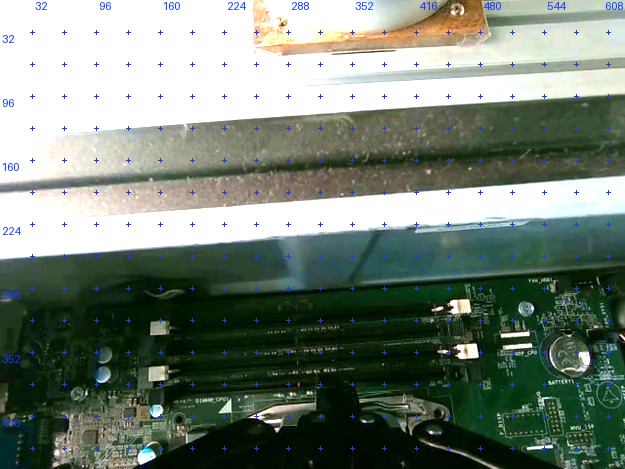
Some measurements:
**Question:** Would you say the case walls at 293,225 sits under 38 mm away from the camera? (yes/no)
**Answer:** no

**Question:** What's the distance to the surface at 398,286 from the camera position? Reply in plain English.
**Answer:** The camera is 199 mm from the surface at 398,286.

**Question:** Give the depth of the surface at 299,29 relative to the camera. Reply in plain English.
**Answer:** 255 mm from the camera.

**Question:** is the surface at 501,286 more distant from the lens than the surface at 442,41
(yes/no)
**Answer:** no

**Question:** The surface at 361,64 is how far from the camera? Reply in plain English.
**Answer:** About 257 mm.

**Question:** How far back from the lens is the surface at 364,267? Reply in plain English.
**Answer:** About 151 mm from the camera.

